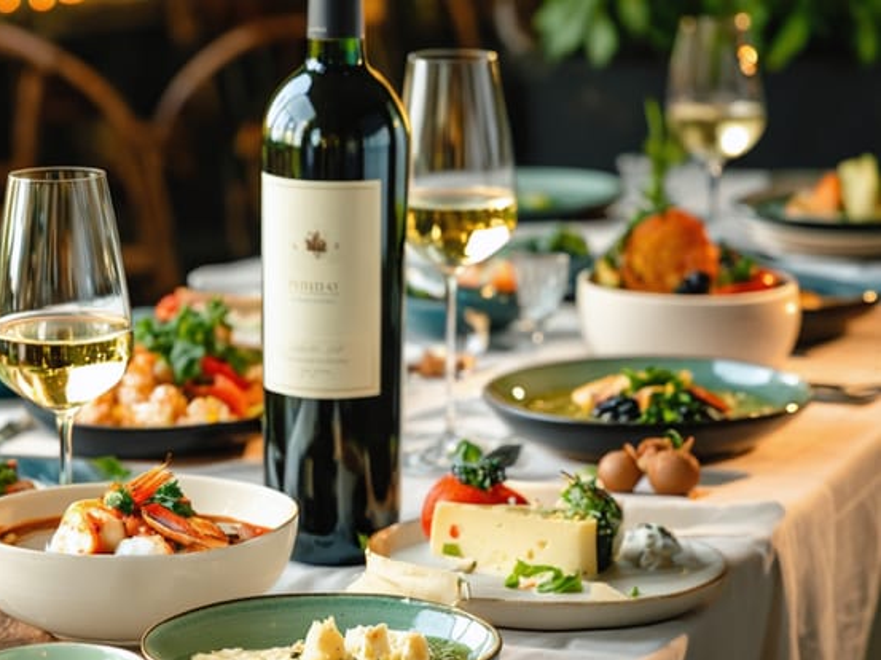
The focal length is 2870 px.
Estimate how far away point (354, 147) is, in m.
1.60
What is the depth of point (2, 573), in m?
1.51
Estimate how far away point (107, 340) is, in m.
1.60
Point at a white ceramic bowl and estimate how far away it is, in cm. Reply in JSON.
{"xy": [126, 577], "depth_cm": 149.1}
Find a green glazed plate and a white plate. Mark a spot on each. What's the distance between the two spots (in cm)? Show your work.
Green glazed plate: pixel (614, 434), depth ≈ 189.2 cm
White plate: pixel (580, 605), depth ≈ 155.7 cm
Offset across the image ≈ 11.4 cm
Depth offset = 189.2 − 155.7 = 33.5 cm
Total distance = √(offset across the image² + depth offset²) = √(11.4² + 33.5²) = 35.4 cm
